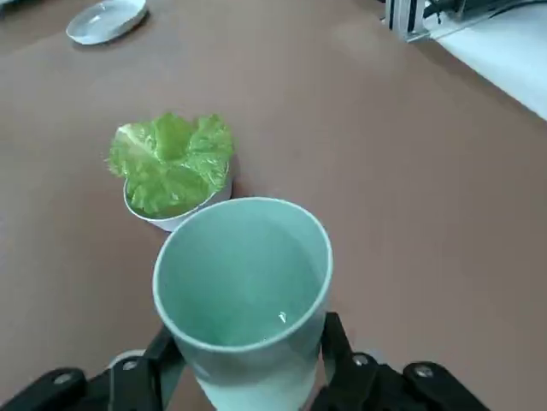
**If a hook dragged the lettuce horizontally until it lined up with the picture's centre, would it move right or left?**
right

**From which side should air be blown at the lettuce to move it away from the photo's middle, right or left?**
right

